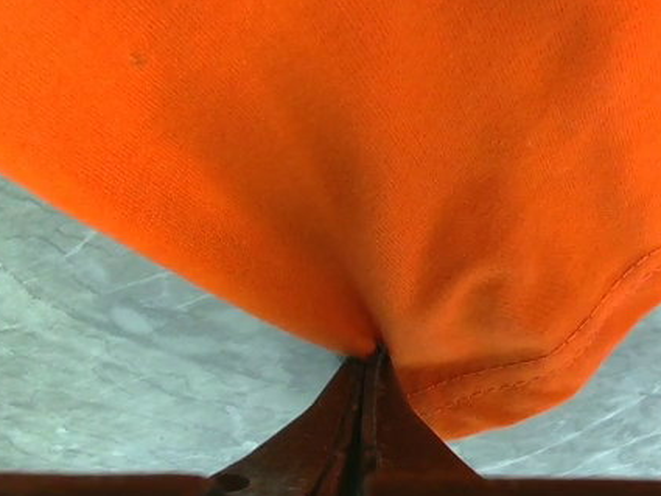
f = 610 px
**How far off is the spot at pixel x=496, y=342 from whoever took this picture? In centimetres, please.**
Somewhere near 14.2 centimetres.

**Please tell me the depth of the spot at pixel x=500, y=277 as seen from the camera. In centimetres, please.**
Approximately 12.5 centimetres.

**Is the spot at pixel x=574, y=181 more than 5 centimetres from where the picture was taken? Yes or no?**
Yes.

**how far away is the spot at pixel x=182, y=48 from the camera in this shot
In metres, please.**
Depth: 0.084 metres.

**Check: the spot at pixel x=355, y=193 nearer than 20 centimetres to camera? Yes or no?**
Yes.

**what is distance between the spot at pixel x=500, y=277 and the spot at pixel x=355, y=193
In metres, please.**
~0.039 metres

